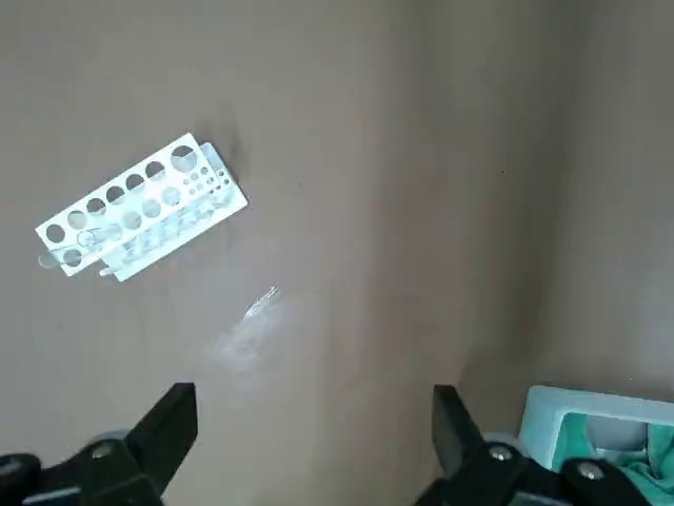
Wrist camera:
[INFO] the spot at pixel (424, 355) range from camera: 625 mm
[INFO] the spot at pixel (538, 335) range from camera: 625 mm
[INFO] measured distance the spot at pixel (424, 355) to the spot at pixel (31, 88): 668 mm
[INFO] camera range to the spot at pixel (31, 88): 545 mm
[INFO] the spot at pixel (523, 417) distance from viewpoint: 645 mm
